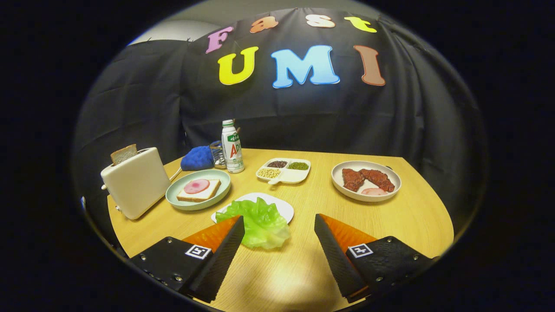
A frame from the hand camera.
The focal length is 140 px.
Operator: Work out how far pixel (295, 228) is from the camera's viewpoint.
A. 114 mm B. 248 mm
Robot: B
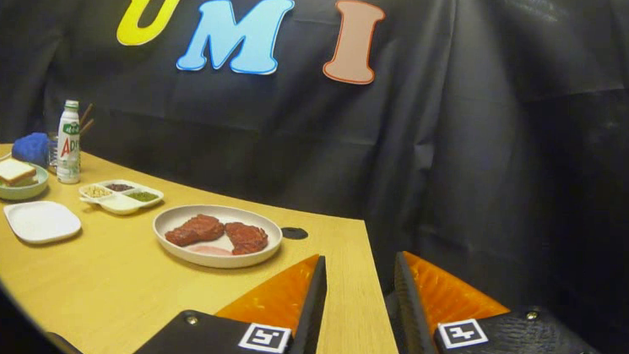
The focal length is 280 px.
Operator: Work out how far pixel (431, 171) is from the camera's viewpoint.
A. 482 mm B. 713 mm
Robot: B
